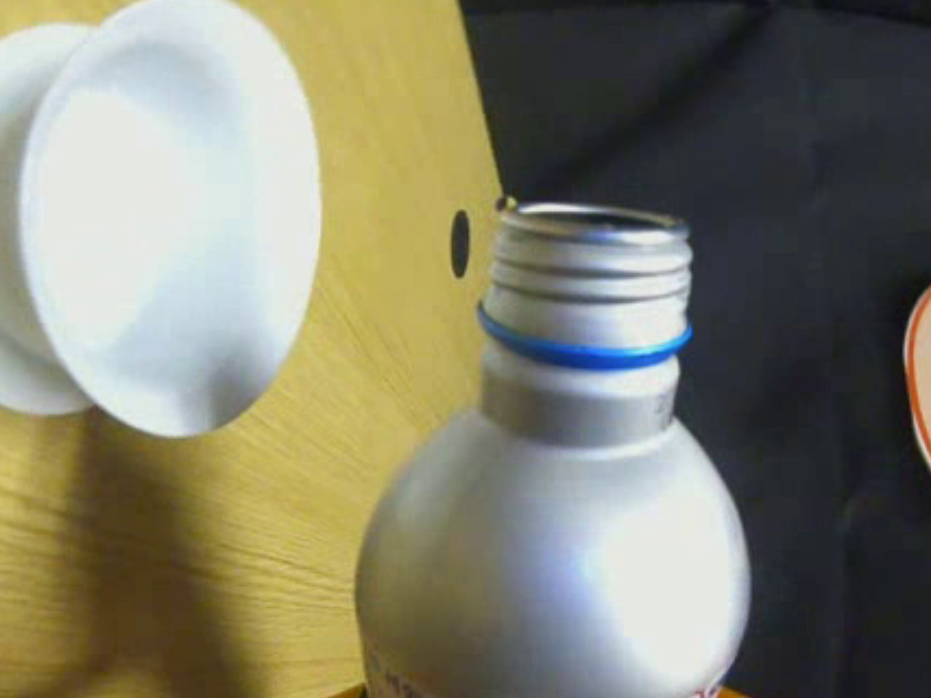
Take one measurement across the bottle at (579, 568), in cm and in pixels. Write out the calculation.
Actual span ≈ 5.4 cm
Edge pixels: (358, 568), (746, 568)
Span in the image = 746 - 358 = 388 px
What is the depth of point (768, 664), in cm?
42.4
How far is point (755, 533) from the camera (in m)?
0.467
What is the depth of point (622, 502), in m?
0.084
